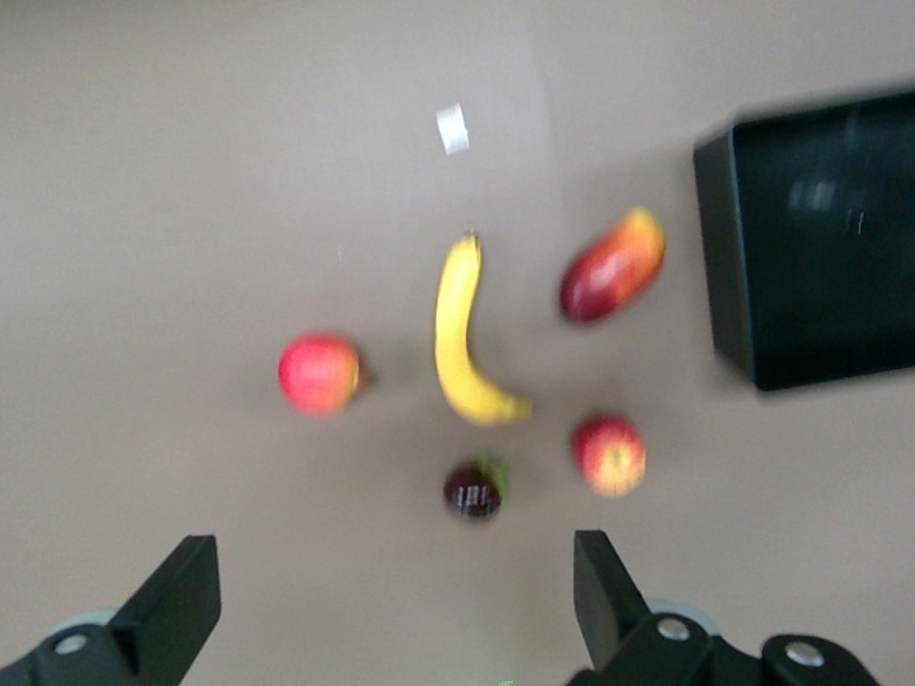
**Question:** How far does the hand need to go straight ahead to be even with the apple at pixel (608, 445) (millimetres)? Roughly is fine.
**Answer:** 393

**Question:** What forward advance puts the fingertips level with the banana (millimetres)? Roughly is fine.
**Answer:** 430

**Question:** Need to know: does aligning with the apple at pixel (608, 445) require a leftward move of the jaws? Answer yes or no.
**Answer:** No.

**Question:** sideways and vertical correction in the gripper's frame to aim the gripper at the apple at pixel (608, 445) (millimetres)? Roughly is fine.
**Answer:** right: 169 / down: 91

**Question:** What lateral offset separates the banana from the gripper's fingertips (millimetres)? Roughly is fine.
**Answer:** right: 52

